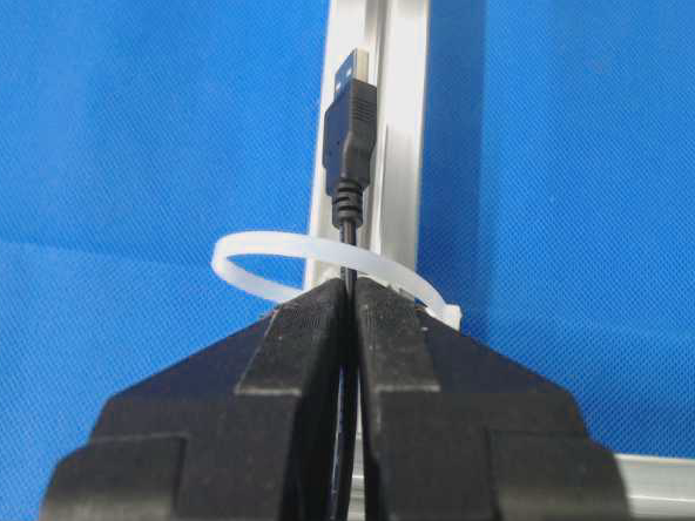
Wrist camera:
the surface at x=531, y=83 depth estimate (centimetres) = 25.4
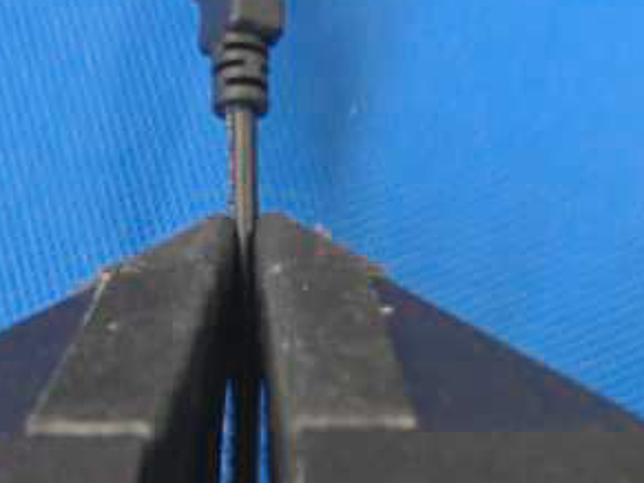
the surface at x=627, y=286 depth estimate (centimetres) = 19.5
